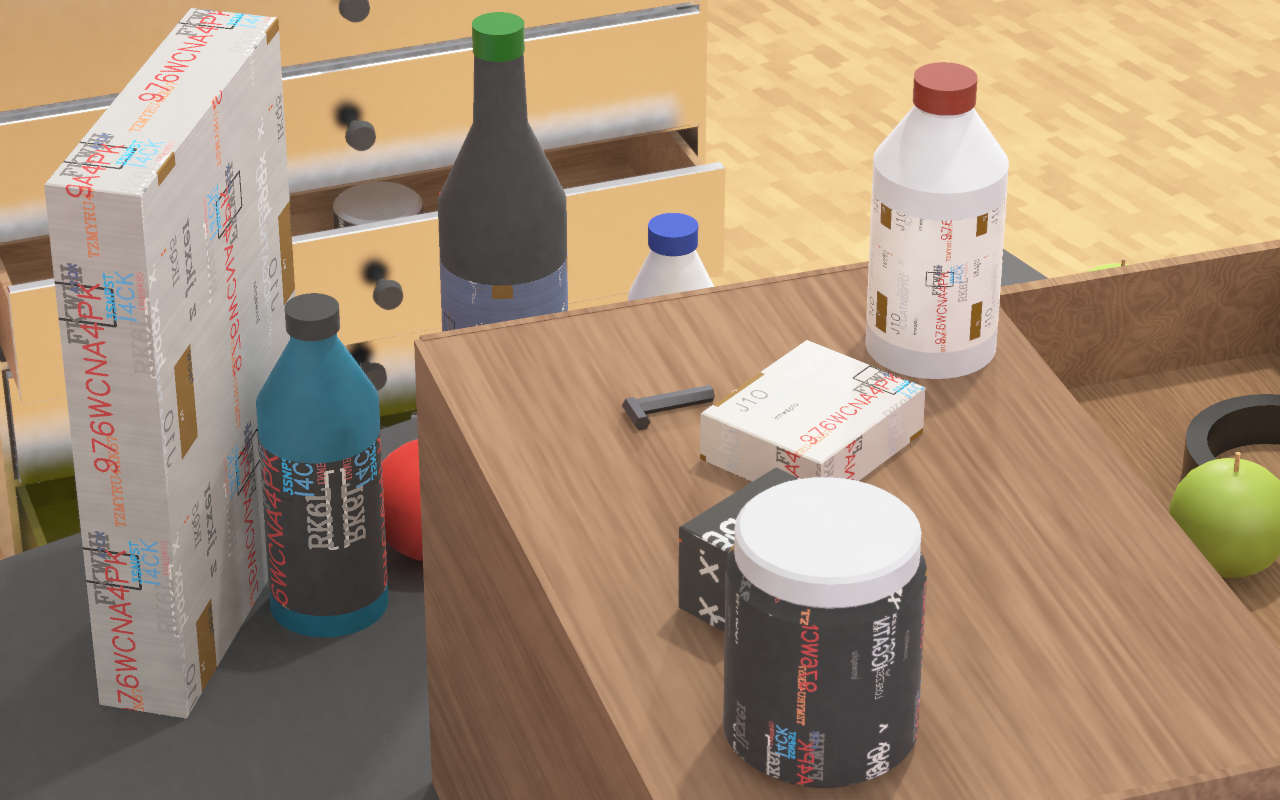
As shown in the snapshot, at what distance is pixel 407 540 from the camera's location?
6.412 ft

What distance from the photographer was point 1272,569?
165.1 cm

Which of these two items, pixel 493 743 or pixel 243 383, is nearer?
pixel 493 743

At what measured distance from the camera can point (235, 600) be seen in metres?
1.914

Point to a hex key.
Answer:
(665, 403)

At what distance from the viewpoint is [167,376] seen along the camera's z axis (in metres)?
1.755

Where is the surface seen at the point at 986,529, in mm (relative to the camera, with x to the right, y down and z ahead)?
(157, 59, 1524)

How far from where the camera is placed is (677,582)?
1488mm

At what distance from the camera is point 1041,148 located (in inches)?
154.14

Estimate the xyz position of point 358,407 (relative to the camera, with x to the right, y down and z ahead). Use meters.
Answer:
(-0.156, 0.004, 1.859)

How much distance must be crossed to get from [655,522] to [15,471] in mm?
1670

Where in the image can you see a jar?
(824,632)

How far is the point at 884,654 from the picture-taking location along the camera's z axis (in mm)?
1331

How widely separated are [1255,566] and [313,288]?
1.504 m

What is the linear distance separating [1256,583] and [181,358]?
570 mm

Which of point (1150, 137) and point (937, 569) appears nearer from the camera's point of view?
point (937, 569)

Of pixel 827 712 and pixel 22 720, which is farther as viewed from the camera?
pixel 22 720

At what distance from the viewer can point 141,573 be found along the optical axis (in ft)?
5.941

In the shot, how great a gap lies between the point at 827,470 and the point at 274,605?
50.9 cm
